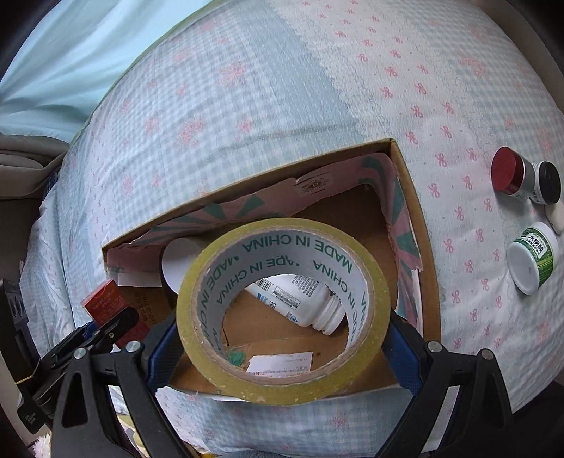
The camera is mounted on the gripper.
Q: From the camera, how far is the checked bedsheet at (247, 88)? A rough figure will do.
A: 9 inches
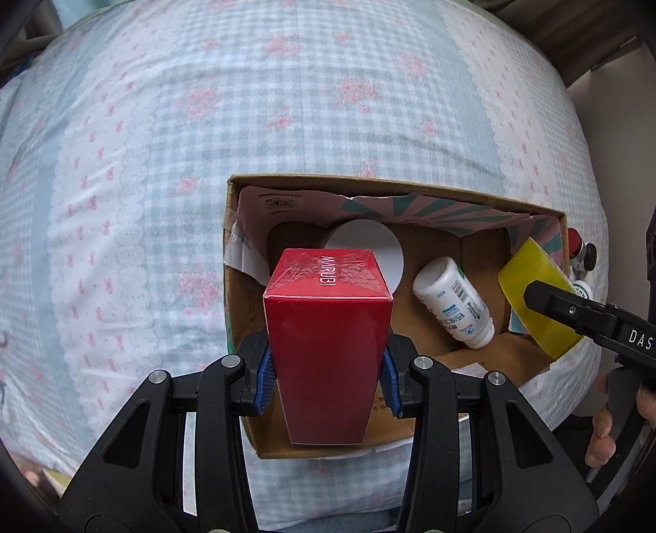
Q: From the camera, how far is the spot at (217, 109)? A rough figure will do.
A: 8 inches
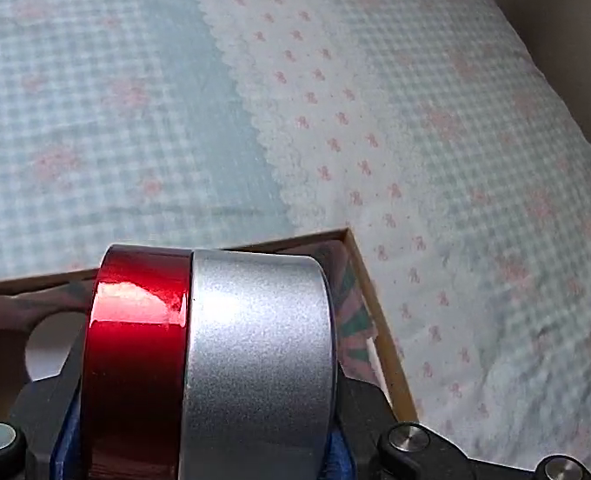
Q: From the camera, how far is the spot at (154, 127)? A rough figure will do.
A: 19 inches
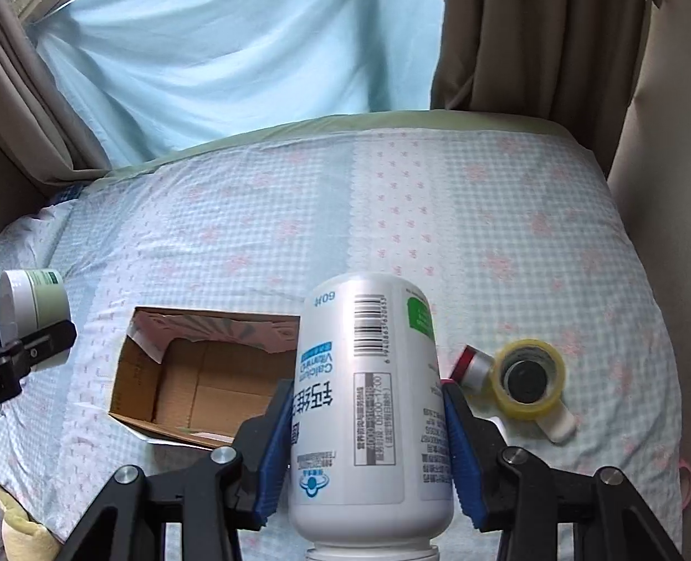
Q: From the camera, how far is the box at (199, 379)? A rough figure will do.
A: 19 inches
